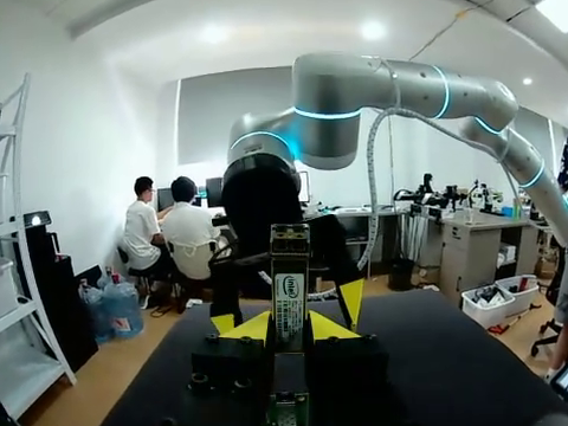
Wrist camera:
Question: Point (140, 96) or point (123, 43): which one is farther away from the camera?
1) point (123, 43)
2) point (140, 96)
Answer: 2) point (140, 96)

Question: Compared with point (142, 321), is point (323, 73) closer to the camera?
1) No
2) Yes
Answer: 2) Yes

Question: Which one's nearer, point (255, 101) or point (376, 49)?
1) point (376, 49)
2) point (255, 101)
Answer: 1) point (376, 49)

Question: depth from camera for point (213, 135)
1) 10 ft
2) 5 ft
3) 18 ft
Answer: 1) 10 ft

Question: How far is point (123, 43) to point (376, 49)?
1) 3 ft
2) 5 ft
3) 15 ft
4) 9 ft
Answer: 4) 9 ft

